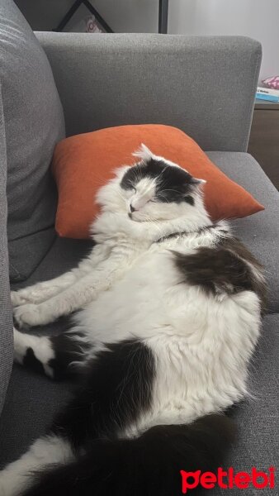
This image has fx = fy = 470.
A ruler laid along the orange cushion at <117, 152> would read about forty-two centimetres.
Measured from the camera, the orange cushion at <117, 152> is ninety-four centimetres away.
